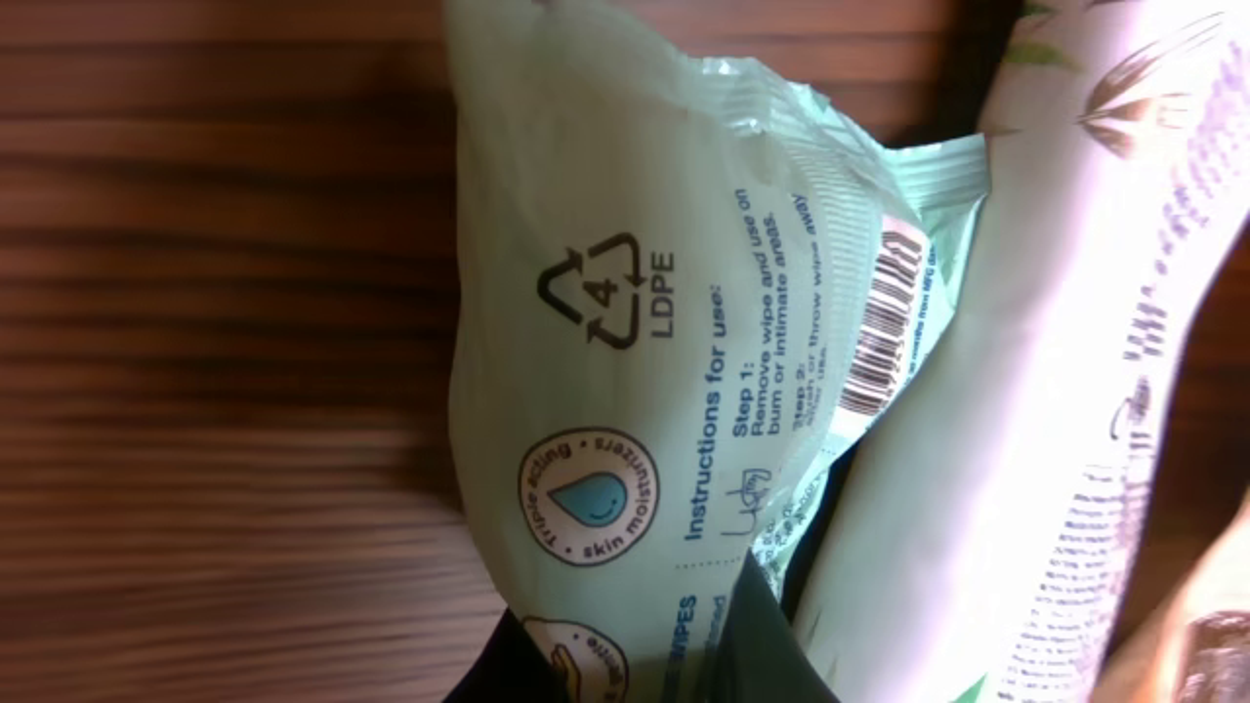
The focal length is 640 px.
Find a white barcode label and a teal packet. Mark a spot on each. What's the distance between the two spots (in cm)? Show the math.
White barcode label: at (883, 348), depth ~ 9.9 cm
Teal packet: at (713, 252), depth ~ 6.7 cm
Gap in the image plane ~ 3.2 cm
Depth gap = 9.9 - 6.7 = 3.2 cm
Distance = sqrt(gap in the image plane**2 + depth gap**2) = sqrt(3.2**2 + 3.2**2) = 4.5 cm
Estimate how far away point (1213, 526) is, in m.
0.15
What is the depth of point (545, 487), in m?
0.06
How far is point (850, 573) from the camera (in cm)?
11.5
